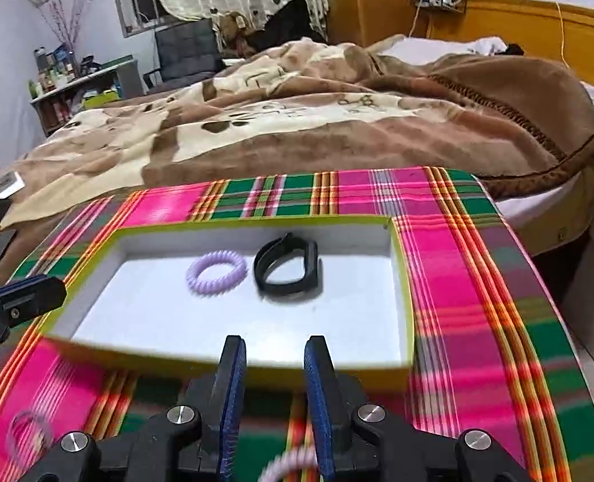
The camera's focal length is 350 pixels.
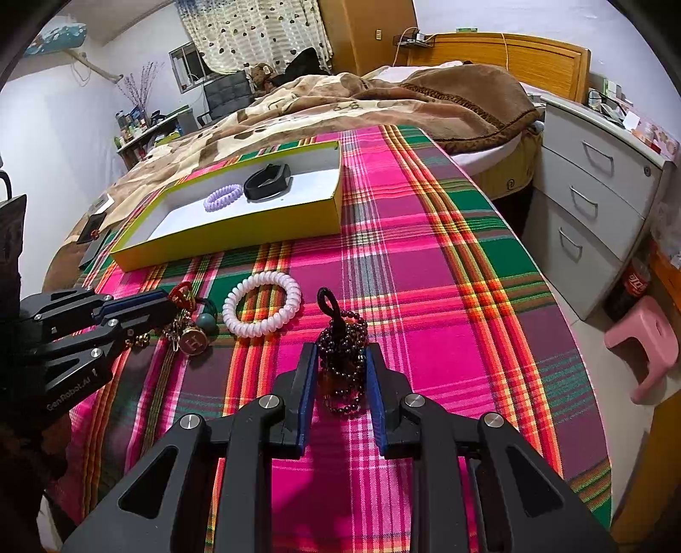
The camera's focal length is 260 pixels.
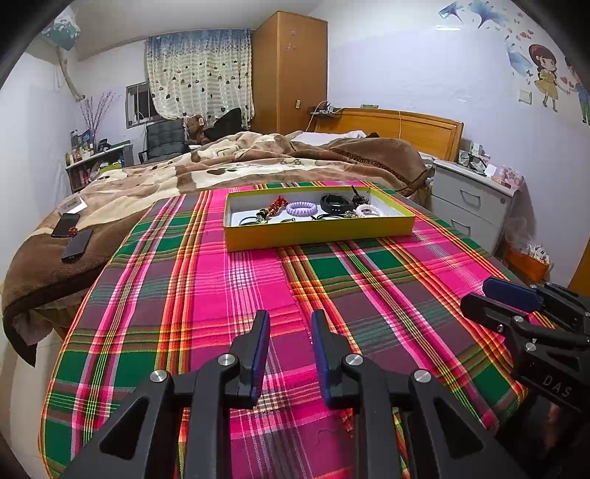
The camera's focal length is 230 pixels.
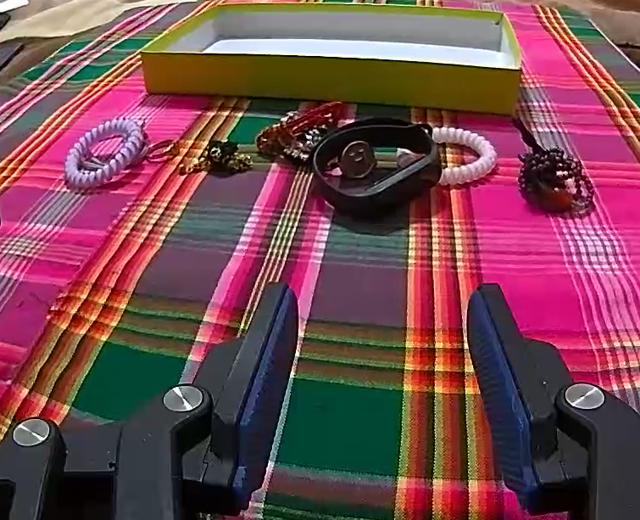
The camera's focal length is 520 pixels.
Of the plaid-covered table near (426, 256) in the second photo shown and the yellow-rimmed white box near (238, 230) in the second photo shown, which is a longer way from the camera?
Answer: As for the plaid-covered table near (426, 256) in the second photo shown and the yellow-rimmed white box near (238, 230) in the second photo shown, the farther away is the yellow-rimmed white box.
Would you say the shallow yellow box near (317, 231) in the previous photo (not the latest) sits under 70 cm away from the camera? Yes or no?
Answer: Yes
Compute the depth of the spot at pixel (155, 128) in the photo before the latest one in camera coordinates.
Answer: The z-distance from the camera to the spot at pixel (155, 128) in the photo before the latest one is 186.7 cm.
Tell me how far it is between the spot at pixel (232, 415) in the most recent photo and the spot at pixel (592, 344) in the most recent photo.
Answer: Measured in 3D, the distance from the spot at pixel (232, 415) in the most recent photo to the spot at pixel (592, 344) in the most recent photo is 15.1 cm.
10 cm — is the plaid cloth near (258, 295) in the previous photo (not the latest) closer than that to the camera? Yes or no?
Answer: No
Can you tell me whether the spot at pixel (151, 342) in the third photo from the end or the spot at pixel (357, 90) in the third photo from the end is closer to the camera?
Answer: Looking at the spot at pixel (151, 342) in the third photo from the end and the spot at pixel (357, 90) in the third photo from the end, what sits nearer the lens is the spot at pixel (151, 342) in the third photo from the end.
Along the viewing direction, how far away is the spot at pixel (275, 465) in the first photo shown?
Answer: Along the camera's viewing axis, the spot at pixel (275, 465) in the first photo shown is 16.2 cm out.
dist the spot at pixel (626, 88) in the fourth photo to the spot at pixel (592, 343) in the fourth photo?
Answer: Going straight from the spot at pixel (626, 88) in the fourth photo to the spot at pixel (592, 343) in the fourth photo covers 27.9 cm.
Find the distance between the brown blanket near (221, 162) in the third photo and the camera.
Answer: The depth of the brown blanket near (221, 162) in the third photo is 109.2 cm.
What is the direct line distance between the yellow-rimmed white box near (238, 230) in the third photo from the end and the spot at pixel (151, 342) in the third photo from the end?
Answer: Measured point to point, the yellow-rimmed white box near (238, 230) in the third photo from the end and the spot at pixel (151, 342) in the third photo from the end are 12.0 cm apart.
